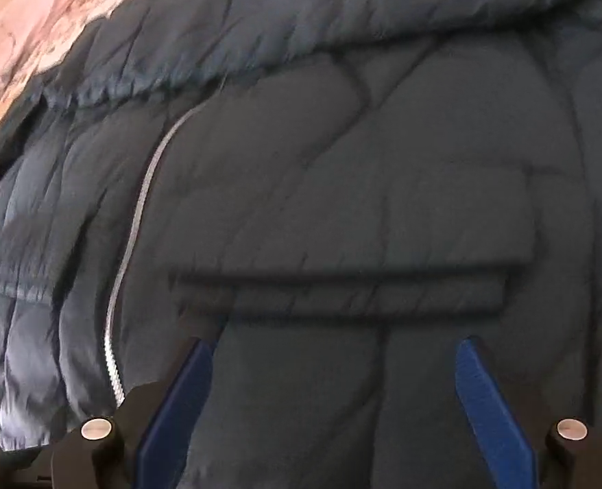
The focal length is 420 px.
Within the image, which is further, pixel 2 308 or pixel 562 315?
pixel 2 308

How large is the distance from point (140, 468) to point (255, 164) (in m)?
0.135

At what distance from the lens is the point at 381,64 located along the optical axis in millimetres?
207

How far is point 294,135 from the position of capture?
0.594 feet

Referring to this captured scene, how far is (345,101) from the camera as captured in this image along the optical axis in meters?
0.190

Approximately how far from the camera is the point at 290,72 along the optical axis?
0.758ft

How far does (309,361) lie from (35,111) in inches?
15.37

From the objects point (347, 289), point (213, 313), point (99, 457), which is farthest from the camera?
point (213, 313)

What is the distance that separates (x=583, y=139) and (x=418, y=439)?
0.432ft

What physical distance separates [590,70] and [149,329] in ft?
0.790

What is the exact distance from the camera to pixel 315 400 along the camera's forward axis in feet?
0.448

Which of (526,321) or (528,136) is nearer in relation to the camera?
(526,321)

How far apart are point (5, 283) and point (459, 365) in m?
0.293

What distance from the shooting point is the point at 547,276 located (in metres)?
0.118

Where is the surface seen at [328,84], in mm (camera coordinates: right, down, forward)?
(13, -81, 203)

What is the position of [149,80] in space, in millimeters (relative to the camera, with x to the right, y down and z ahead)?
(-113, -120, 283)

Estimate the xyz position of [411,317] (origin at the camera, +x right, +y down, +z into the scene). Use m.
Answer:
(0.036, 0.024, 0.133)

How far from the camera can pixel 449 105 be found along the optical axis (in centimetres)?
17.0

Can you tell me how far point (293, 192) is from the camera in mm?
160

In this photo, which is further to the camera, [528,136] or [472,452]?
[528,136]

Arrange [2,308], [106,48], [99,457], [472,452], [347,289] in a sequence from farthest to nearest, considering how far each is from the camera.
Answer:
[106,48] → [2,308] → [347,289] → [472,452] → [99,457]

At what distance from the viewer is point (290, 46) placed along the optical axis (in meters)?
0.239

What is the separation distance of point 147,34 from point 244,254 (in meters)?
0.255
